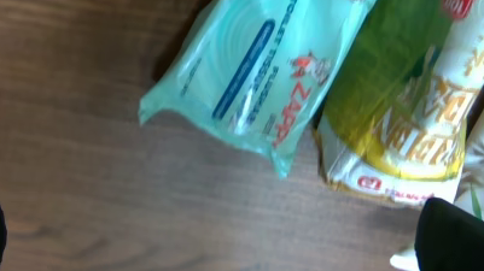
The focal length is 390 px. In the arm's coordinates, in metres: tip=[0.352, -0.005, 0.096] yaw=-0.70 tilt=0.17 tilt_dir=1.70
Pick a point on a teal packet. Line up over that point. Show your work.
Teal packet: pixel (245, 81)
Going straight down, the gripper lands at: (223, 103)
Gap right in the picture ≈ 0.008 m
Gap up in the picture ≈ 0.011 m
Picture right, in the arm's axes = (cos(yaw), sin(yaw)) = (cos(-0.70), sin(-0.70)) = (0.765, -0.644)
Picture up, in the arm's axes = (-sin(yaw), cos(yaw)) = (0.644, 0.765)
Move = gap right × picture right + gap up × picture up = 0.008 × (0.765, -0.644) + 0.011 × (0.644, 0.765) = (0.013, 0.003) m
Target = tip + move = (0.352, -0.005) + (0.013, 0.003) = (0.365, -0.002) m
Length of the move = √(0.013² + 0.003²) = 0.013 m
Lined up already (within 0.02 m)? 0.013 < 0.02, so yes
